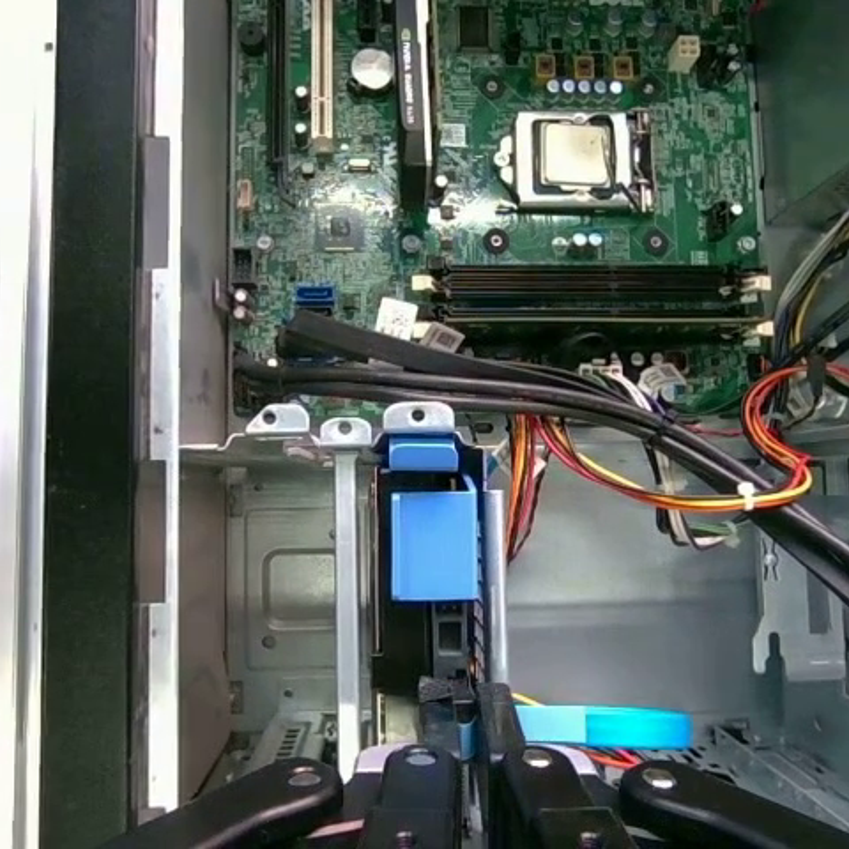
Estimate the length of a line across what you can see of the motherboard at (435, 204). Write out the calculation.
Actual size ~ 24.4 cm
Opposite edges: (232, 204), (756, 204)
Apparent size = 756 - 232 = 524 px
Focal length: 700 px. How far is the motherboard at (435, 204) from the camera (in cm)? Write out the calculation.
Depth = focal length * actual size / apparent size = 700 * 24.4 / 524 = 32.6 cm
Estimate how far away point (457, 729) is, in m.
0.16
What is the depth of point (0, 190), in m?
0.33
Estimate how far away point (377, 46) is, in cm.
32.4
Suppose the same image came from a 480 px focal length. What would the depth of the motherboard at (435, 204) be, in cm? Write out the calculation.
Depth = focal length * actual size / apparent size = 480 * 24.4 / 524 = 22.4 cm
